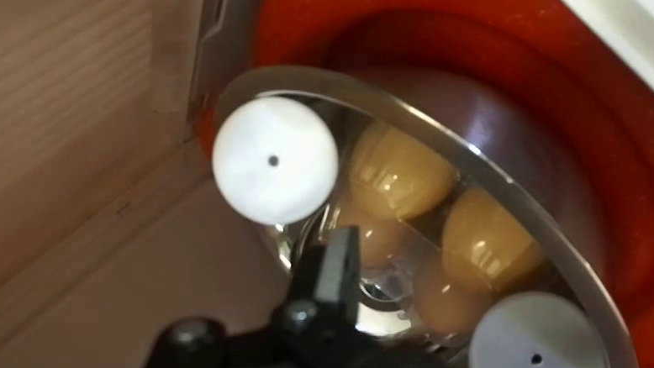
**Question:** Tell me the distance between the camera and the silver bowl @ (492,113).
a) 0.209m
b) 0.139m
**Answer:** a

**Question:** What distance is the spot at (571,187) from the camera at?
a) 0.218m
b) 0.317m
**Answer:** a

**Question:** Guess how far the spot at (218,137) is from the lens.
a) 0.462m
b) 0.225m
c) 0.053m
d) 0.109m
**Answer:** b

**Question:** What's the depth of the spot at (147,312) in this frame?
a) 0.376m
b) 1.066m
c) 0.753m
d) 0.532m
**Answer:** a

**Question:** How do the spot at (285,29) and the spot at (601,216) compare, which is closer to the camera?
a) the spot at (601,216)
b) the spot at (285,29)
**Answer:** a

